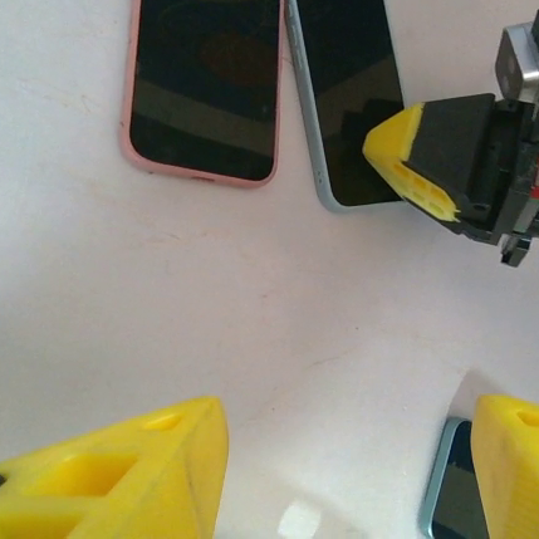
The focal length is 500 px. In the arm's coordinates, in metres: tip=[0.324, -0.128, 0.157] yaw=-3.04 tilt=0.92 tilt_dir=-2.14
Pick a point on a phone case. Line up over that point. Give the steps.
Phone case: at (130, 152)
Going straight down, the gripper lands at: (132, 382)
Offset right in the image ≈ -0.012 m
Offset up in the image ≈ 0.094 m
Image right, in the arm's axes = (cos(yaw), sin(yaw)) = (cos(-3.04), sin(-3.04)) = (-0.995, -0.101)
Image up, in the arm's axes = (-sin(yaw), cos(yaw)) = (0.101, -0.995)
Move = offset right × image right + offset up × image up = -0.012 × (-0.995, -0.101) + 0.094 × (0.101, -0.995) = (0.021, -0.092) m
Goal = tip + move = (0.324, -0.128) + (0.021, -0.092) = (0.345, -0.220) m
Length of the move = √(0.021² + (-0.092)²) = 0.094 m
Lined up already (within 0.02 m)? 0.094 ≥ 0.02, so no
